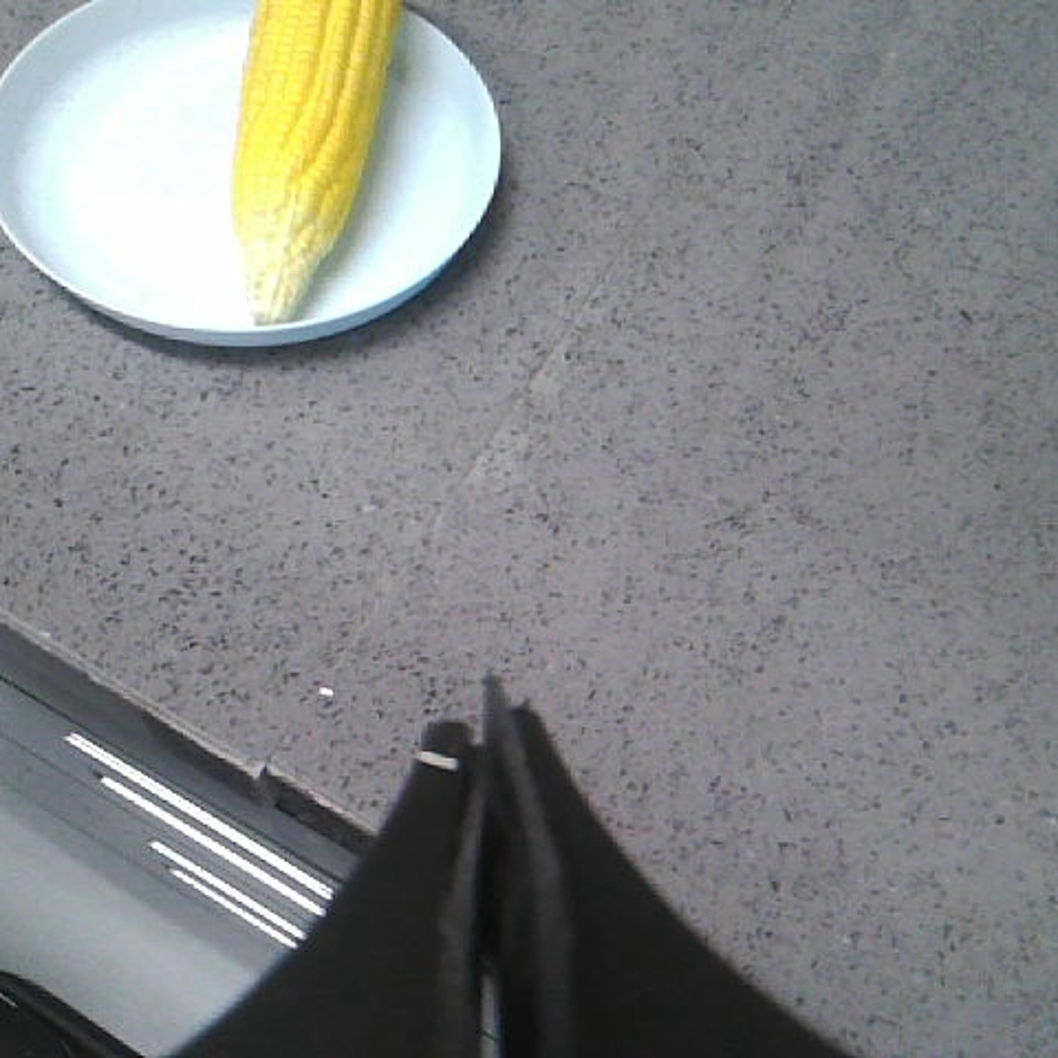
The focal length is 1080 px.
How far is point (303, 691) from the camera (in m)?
0.313
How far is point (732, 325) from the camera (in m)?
0.396
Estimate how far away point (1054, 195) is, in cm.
44.5
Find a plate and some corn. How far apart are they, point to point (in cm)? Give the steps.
Plate: at (106, 144), depth ≈ 41.1 cm
Corn: at (316, 60), depth ≈ 37.9 cm
Gap across the image ≈ 8.5 cm
Depth gap = 41.1 − 37.9 = 3.2 cm
Straight-line distance = √(gap across the image² + depth gap²) = √(8.5² + 3.2²) = 9.1 cm
